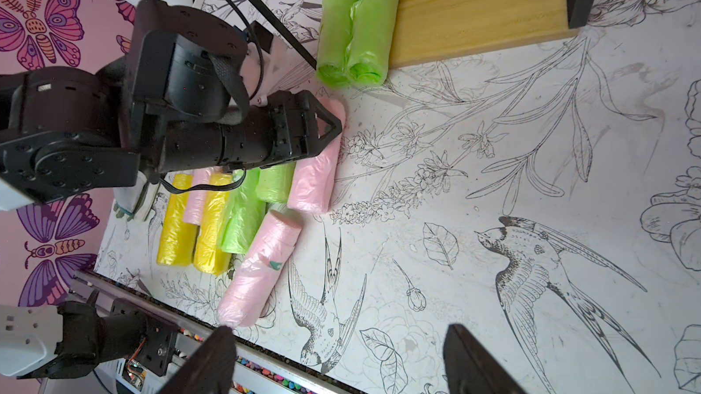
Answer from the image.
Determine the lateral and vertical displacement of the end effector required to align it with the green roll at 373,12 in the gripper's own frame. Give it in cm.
Move 3.9 centimeters right and 9.2 centimeters up.
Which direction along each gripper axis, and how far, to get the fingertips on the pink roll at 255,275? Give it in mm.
It's 103 millimeters left, 180 millimeters down and 212 millimeters forward in the gripper's frame.
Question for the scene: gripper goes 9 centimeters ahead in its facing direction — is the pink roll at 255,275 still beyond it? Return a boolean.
True
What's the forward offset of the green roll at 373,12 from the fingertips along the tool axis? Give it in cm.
Roughly 33.5 centimeters.
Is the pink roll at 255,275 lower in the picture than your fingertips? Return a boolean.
False.
